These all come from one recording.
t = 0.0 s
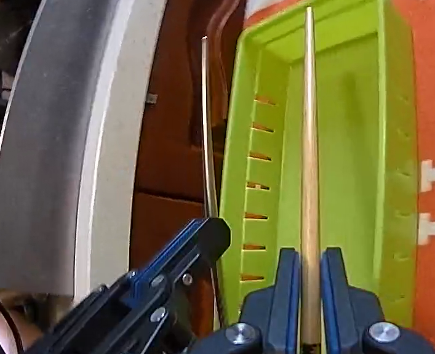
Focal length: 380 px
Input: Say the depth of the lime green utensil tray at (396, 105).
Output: I'd say 0.16 meters.
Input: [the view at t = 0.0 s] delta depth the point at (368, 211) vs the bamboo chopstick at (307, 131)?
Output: By about 0.05 meters.
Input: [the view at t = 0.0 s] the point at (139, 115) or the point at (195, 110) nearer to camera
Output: The nearer one is the point at (139, 115).
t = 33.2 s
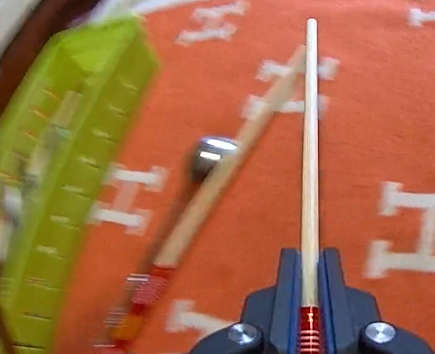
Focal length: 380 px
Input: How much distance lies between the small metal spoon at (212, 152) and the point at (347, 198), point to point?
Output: Around 0.08 meters.
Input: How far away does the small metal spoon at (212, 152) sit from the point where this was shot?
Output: About 0.21 meters from the camera.
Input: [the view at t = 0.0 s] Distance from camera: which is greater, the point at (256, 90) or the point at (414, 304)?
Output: The point at (256, 90), I'd say.
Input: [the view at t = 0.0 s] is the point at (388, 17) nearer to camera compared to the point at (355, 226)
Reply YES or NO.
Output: YES.
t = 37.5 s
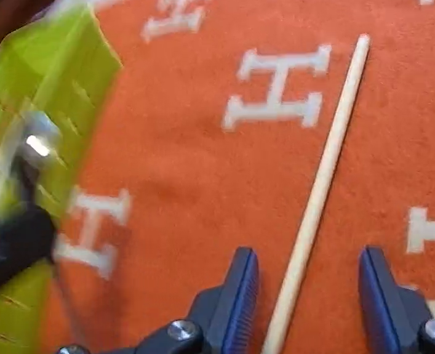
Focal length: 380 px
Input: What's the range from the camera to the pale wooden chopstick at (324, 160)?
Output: It's 0.14 meters away.
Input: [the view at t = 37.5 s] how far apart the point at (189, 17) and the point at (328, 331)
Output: Around 0.19 meters.
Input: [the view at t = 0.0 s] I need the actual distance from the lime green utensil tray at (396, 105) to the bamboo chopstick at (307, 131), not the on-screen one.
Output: Approximately 0.05 meters.
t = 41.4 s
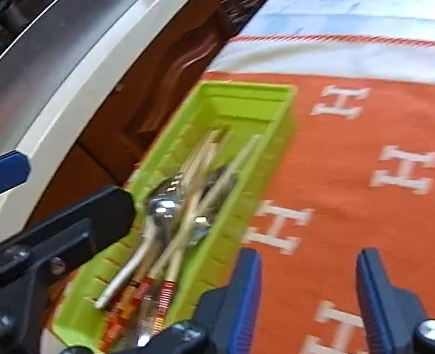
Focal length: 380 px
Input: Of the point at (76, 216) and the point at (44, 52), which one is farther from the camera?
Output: The point at (44, 52) is farther.
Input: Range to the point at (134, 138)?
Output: I'd estimate 0.53 meters.
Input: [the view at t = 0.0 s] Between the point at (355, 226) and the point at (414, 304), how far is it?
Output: Straight line: 0.06 meters.
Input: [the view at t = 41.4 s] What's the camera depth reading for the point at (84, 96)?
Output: It's about 0.43 meters away.
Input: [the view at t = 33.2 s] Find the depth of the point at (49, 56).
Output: Depth: 0.31 meters.
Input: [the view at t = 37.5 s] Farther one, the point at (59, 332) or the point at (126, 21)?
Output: It's the point at (126, 21).
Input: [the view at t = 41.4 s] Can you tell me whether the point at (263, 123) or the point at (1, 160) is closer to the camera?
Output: Should be the point at (1, 160).
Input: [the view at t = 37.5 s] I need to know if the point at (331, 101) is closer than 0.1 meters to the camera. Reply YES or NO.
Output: NO.
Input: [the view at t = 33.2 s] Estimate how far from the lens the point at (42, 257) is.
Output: Estimated at 0.20 meters.
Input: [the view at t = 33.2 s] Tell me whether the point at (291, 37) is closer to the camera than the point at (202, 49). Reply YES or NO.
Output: YES.
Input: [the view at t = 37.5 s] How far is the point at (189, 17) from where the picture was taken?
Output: About 0.22 meters.
